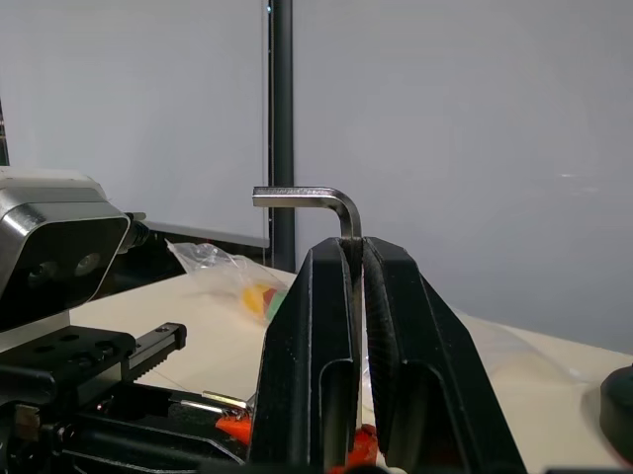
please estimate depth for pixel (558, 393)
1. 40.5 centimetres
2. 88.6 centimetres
1. 40.5 centimetres
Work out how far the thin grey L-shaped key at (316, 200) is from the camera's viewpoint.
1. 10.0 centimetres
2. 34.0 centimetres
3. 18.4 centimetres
1. 10.0 centimetres
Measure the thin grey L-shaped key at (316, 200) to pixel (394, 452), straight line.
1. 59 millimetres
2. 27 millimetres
1. 59 millimetres
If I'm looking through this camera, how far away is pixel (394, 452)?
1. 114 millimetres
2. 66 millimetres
2. 66 millimetres
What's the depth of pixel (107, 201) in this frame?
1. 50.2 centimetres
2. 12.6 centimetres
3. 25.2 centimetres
2. 12.6 centimetres
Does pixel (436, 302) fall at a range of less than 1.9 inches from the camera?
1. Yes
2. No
2. No
